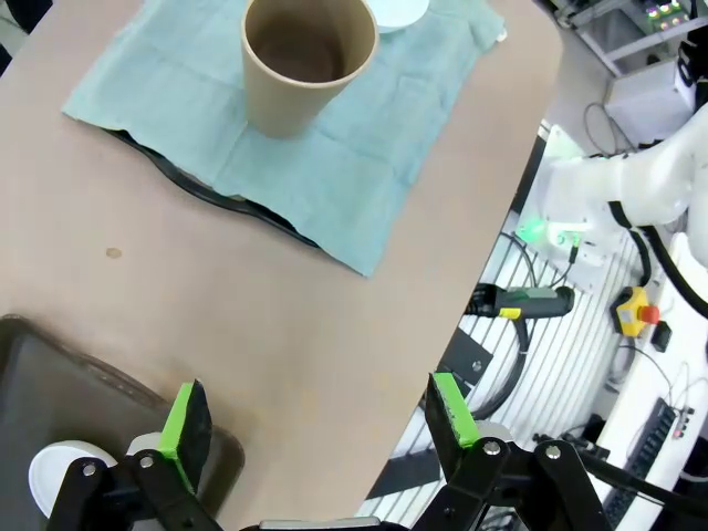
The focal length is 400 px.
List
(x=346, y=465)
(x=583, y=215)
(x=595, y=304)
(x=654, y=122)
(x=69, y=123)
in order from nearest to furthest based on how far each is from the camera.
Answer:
(x=69, y=123) → (x=346, y=465) → (x=583, y=215) → (x=595, y=304) → (x=654, y=122)

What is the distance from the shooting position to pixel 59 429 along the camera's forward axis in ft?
1.04

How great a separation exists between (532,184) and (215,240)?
536mm

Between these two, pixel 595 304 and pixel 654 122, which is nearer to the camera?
pixel 595 304

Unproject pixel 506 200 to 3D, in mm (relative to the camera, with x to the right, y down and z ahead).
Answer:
(194, -89, 457)

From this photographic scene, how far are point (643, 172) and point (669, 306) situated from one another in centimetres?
47.5

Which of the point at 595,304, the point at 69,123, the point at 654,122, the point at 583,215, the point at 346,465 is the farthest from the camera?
the point at 654,122

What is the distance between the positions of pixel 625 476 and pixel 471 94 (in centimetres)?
54.4

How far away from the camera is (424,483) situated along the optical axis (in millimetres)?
595

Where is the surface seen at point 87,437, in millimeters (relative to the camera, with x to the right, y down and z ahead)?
(-264, 167, 327)

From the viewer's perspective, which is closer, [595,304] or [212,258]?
[212,258]

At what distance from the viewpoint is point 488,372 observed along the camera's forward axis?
0.63m

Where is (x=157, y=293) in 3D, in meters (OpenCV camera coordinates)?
(-0.178, 0.019, 0.350)

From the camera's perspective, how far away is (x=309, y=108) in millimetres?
269

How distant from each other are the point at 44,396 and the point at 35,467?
0.250 feet

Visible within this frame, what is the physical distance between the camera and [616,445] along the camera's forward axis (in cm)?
68.0

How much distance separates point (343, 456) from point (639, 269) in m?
0.79

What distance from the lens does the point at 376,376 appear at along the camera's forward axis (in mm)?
418

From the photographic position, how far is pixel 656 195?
42.2cm

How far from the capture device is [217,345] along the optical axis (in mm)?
369

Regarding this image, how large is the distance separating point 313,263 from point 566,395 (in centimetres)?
61.6

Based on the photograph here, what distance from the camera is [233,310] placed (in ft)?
1.22

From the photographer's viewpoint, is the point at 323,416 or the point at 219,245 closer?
the point at 219,245
